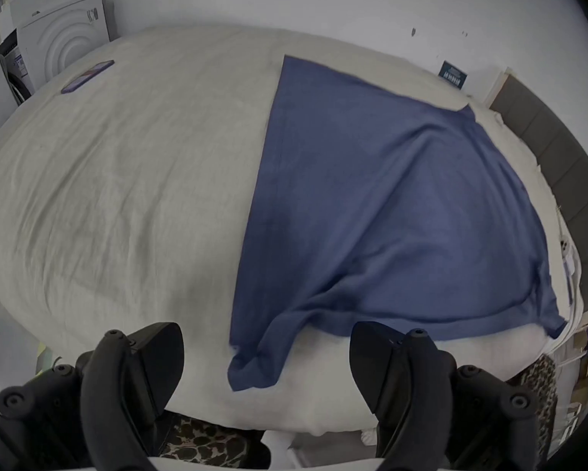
> For this image, determine the depth of the surface at (x=150, y=50).
About 35.7 cm
> Estimate how far from the lens the surface at (x=148, y=238) is.
About 14.8 cm
> What's the depth of the surface at (x=290, y=330) in this frame?
About 13.5 cm
> Could you estimate how far the surface at (x=220, y=329) is from the camera?
About 13.3 cm
> the depth at the surface at (x=151, y=306)?
About 12.7 cm
> Give the depth of the surface at (x=202, y=197) relative to the camera.
About 17.6 cm
